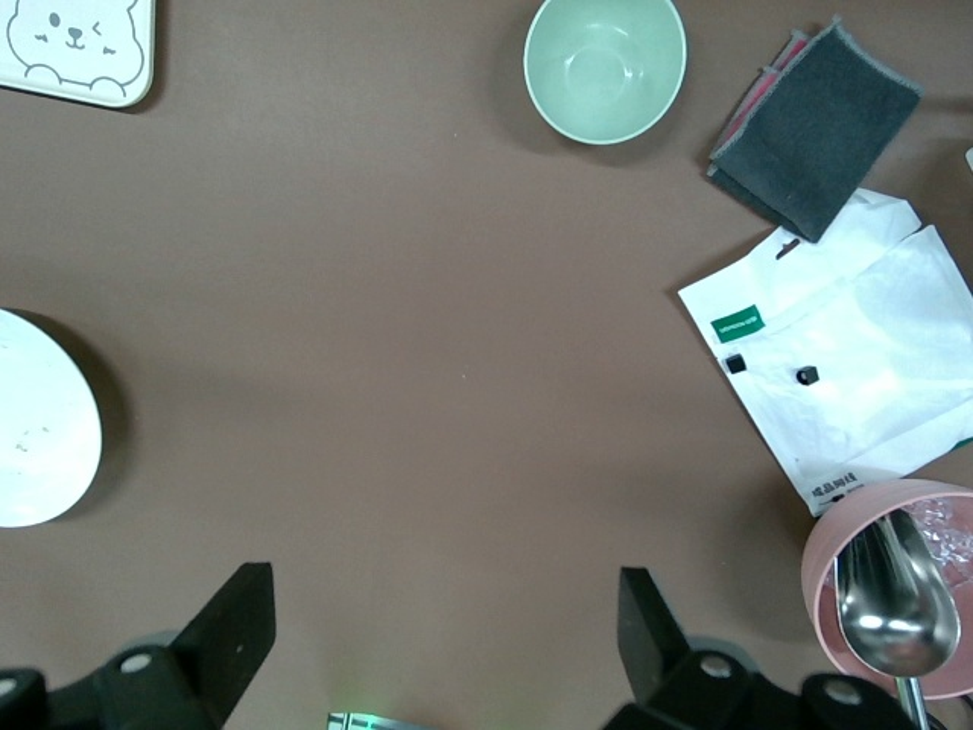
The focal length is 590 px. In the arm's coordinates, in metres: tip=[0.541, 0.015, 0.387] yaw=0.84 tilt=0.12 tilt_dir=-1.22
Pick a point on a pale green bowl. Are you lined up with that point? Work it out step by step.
Pale green bowl: at (602, 60)
Spot straight below the gripper: (497, 340)
Error right in the image ≈ 0.088 m
Error up in the image ≈ 0.233 m
Image right, in the arm's axes = (cos(yaw), sin(yaw)) = (cos(0.84), sin(0.84)) = (0.667, 0.745)
Image up, in the arm's axes = (-sin(yaw), cos(yaw)) = (-0.745, 0.667)
Move = error right * image right + error up * image up = 0.088 * (0.667, 0.745) + 0.233 * (-0.745, 0.667) = (-0.115, 0.221) m
Goal = tip + move = (0.541, 0.015) + (-0.115, 0.221) = (0.426, 0.236) m
Distance to move = sqrt((-0.115)^2 + 0.221^2) = 0.249 m
Lined up (within 0.02 m)? 0.249 >= 0.02, so no
